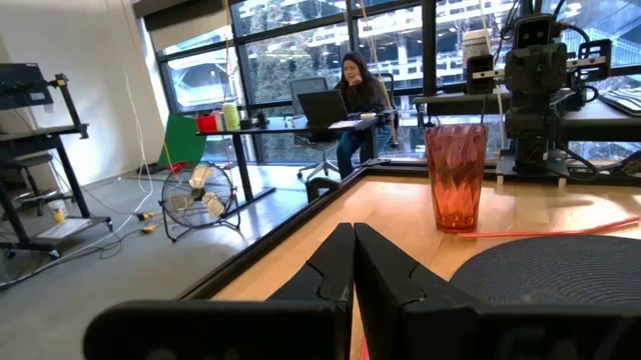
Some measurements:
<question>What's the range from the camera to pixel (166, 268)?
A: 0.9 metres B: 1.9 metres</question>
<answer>B: 1.9 metres</answer>
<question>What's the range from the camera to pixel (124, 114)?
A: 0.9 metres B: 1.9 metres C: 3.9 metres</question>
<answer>C: 3.9 metres</answer>
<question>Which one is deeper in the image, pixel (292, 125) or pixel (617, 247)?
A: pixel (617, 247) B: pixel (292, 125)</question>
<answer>B: pixel (292, 125)</answer>
